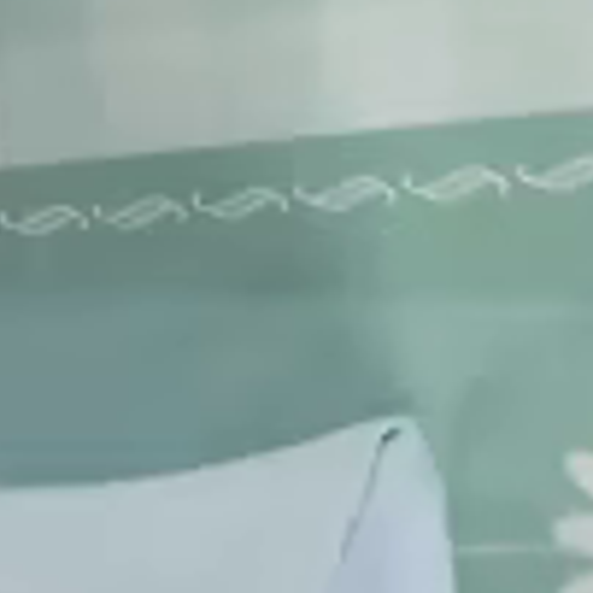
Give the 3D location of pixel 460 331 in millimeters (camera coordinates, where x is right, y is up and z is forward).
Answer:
(51, -11, 426)

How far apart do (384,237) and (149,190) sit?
3.09 inches

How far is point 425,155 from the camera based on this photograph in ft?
1.399

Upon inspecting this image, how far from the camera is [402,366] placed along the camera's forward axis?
1.409 ft

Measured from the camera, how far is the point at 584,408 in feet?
1.369

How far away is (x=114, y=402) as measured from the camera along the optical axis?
1.477 feet

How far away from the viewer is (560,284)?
0.419 m

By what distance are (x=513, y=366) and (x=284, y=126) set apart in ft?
0.342

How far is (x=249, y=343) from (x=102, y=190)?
2.76 inches

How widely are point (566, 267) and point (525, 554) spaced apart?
9.0cm

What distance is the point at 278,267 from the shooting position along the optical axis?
1.433ft

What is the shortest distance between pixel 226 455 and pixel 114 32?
0.142m

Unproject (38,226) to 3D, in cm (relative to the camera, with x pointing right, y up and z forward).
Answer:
(-8.6, 2.4, 45.2)

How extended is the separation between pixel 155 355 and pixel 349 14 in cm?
12.4

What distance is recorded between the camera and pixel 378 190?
1.410 ft

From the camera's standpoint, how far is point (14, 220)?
0.453 metres

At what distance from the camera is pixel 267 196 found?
1.432 feet

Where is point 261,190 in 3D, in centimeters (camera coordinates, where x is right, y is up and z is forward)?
(-1.1, 3.3, 43.7)
